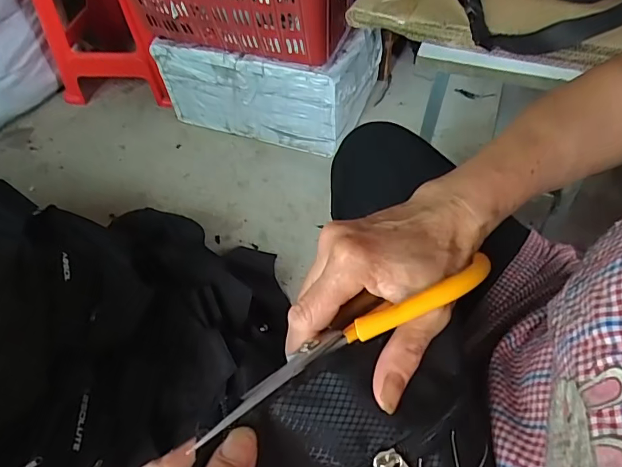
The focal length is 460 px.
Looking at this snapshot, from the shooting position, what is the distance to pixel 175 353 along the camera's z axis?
74.2cm

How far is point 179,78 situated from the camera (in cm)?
108.9

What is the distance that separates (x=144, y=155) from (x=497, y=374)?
1053 millimetres

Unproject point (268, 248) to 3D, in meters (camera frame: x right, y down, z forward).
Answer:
(-0.092, 0.031, 0.988)

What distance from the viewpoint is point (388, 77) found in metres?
1.304

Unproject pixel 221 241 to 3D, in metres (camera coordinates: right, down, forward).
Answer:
(-0.195, 0.017, 1.001)

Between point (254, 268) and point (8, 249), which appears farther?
point (254, 268)

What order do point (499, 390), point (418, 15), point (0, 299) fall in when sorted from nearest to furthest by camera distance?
point (499, 390) < point (418, 15) < point (0, 299)

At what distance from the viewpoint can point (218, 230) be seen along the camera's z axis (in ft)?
3.330

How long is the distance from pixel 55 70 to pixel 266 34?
663mm

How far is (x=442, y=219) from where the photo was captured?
271mm

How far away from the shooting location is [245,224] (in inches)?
40.29

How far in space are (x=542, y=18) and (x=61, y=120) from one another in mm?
1156

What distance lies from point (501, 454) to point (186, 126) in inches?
44.37

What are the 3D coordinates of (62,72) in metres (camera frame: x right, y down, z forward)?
(-0.662, -0.428, 1.223)

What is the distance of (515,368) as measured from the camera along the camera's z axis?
0.301 metres

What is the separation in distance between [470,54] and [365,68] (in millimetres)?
600

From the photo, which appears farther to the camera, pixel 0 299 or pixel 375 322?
pixel 0 299

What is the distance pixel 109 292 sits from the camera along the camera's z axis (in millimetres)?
765

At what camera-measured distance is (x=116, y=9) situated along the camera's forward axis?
123.0cm

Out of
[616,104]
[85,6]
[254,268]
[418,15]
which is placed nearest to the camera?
[616,104]

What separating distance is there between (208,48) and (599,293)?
97.6 centimetres

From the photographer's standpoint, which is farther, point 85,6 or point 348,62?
point 85,6
